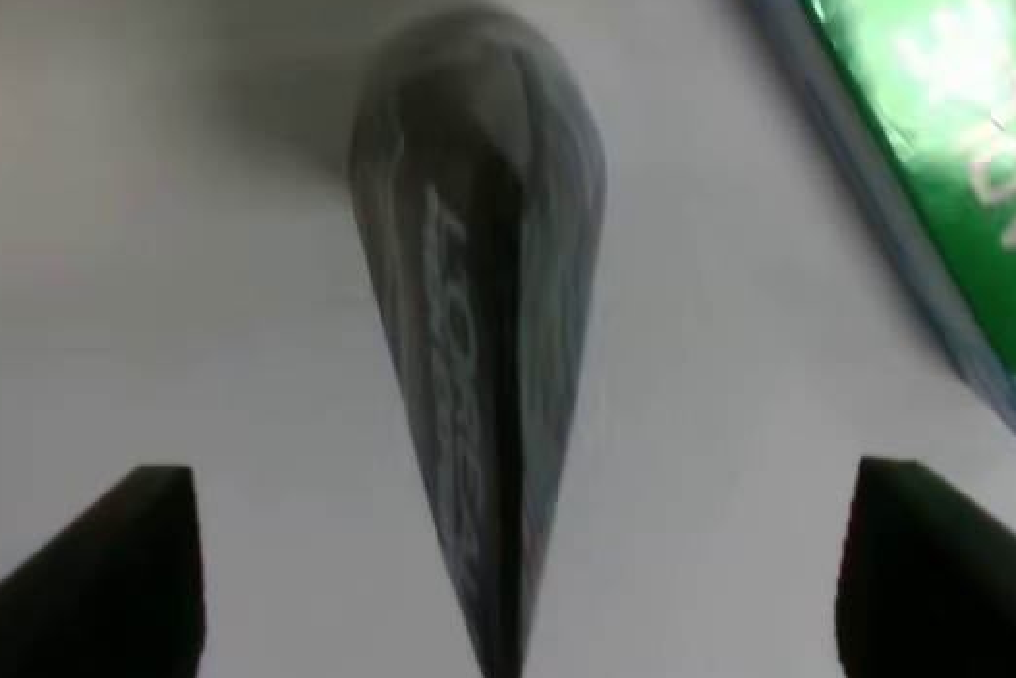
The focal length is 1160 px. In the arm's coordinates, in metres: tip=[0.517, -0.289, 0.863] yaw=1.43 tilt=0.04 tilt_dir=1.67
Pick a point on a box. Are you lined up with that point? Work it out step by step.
Box: at (920, 62)
Where the gripper would land: (526, 471)
Offset right in the image ≈ 0.074 m
Offset up in the image ≈ 0.029 m
Image right, in the arm's axes = (cos(yaw), sin(yaw)) = (cos(1.43), sin(1.43)) = (0.140, 0.990)
Image up, in the arm's axes = (-sin(yaw), cos(yaw)) = (-0.990, 0.140)
Move = offset right × image right + offset up × image up = 0.074 × (0.140, 0.990) + 0.029 × (-0.990, 0.140) = (-0.018, 0.077) m
New position = tip + move = (0.517, -0.289) + (-0.018, 0.077) = (0.499, -0.212) m
Length of the move = √((-0.018)² + 0.077²) = 0.079 m
Lined up (within 0.02 m)? 0.079 ≥ 0.02, so no
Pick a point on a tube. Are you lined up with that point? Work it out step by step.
Tube: at (487, 350)
Where the gripper would land: (526, 471)
Offset right in the image ≈ -0.004 m
Offset up in the image ≈ 0.016 m
Image right, in the arm's axes = (cos(yaw), sin(yaw)) = (cos(1.43), sin(1.43)) = (0.140, 0.990)
Image up, in the arm's axes = (-sin(yaw), cos(yaw)) = (-0.990, 0.140)
Move = offset right × image right + offset up × image up = -0.004 × (0.140, 0.990) + 0.016 × (-0.990, 0.140) = (-0.016, -0.002) m
New position = tip + move = (0.517, -0.289) + (-0.016, -0.002) = (0.501, -0.291) m
Length of the move = √((-0.016)² + (-0.002)²) = 0.016 m
Lined up (within 0.02 m)? 0.016 < 0.02, so yes
